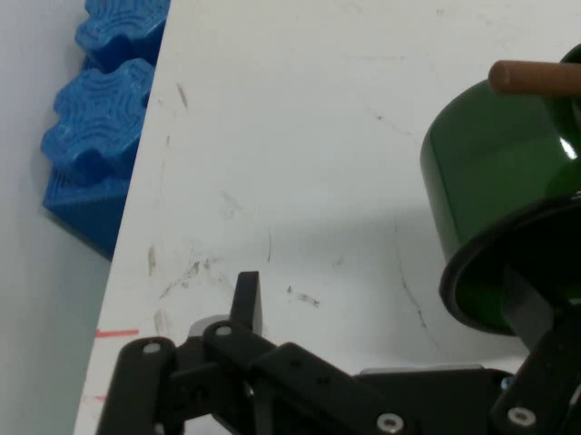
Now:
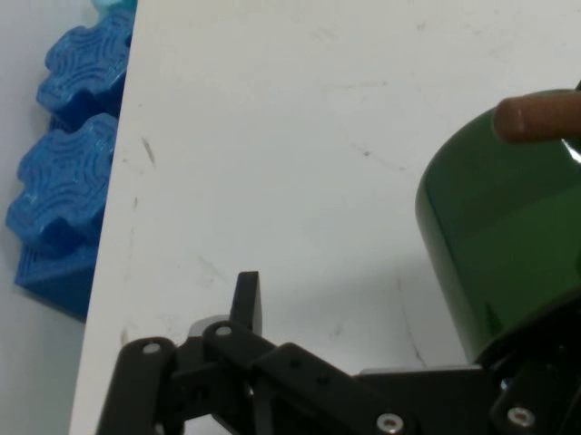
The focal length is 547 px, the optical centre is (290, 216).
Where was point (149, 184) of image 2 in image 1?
[181, 125]
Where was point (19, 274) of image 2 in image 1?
[47, 196]
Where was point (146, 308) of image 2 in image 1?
[172, 231]
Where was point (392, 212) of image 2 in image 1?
[396, 170]
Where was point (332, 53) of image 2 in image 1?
[358, 27]
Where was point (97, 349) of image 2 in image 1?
[126, 260]
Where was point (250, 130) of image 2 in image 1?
[277, 88]
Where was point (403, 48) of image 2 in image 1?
[422, 29]
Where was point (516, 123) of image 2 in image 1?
[503, 78]
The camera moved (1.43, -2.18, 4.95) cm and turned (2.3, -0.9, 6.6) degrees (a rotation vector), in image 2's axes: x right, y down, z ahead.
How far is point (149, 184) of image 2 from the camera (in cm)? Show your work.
In image 1: (181, 125)
Lens distortion: small
With the camera's turn undone = (181, 125) rotated by (-2.3, 0.9, -6.6) degrees = (182, 160)
Disparity in x = 182 - 149 = 33 px
Pixels from centre = 182 - 290 = -108 px
Depth = (focal length * move right - pixels from centre * move ahead) / disparity = (547 * 1.43 - (-108) * 4.95) / 33 = (782.21 - (-534.6)) / 33 = 1316.81 / 33 = 39.9 cm
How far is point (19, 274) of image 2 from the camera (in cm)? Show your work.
In image 1: (47, 196)
Lens distortion: small
With the camera's turn undone = (47, 196) rotated by (-2.3, 0.9, -6.6) degrees = (58, 245)
Disparity in x = 58 - 19 = 39 px
Pixels from centre = 58 - 290 = -232 px
Depth = (focal length * move right - pixels from centre * move ahead) / disparity = (547 * 1.43 - (-232) * 4.95) / 39 = (782.21 - (-1148.4)) / 39 = 1930.61 / 39 = 49.5 cm
